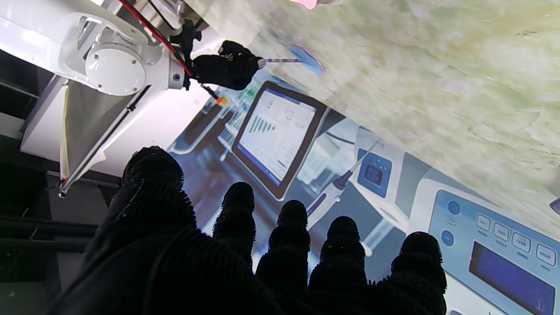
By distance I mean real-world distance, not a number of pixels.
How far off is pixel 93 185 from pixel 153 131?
1.263 m

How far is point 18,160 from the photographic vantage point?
2.546 meters

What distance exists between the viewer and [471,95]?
22.8 cm

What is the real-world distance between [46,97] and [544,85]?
3919mm

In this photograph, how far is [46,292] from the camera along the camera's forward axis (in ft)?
6.798

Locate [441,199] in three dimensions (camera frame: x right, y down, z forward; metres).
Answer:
(0.398, 0.103, 0.577)

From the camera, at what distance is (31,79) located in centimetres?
387.0

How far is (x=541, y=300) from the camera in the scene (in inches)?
16.96

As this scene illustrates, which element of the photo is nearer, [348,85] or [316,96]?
[348,85]

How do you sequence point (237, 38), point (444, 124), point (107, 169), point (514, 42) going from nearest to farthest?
point (514, 42)
point (444, 124)
point (237, 38)
point (107, 169)

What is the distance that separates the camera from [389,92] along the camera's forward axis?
1.152 ft

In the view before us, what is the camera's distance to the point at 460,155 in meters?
0.382

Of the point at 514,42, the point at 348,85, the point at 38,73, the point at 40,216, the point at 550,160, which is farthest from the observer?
the point at 38,73

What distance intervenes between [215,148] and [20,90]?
460.5 cm

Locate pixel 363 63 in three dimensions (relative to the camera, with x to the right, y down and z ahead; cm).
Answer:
(11.7, -12.6, 32.4)

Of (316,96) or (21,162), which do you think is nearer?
(316,96)

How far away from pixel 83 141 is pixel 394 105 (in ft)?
5.702

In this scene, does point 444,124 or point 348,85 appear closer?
point 444,124

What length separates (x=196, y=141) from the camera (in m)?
1.214

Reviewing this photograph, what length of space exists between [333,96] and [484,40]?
17.25 inches

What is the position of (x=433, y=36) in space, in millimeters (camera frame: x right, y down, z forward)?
(127, -98, 193)

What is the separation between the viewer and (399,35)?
0.221 meters

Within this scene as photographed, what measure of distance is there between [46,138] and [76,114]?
165.6 centimetres
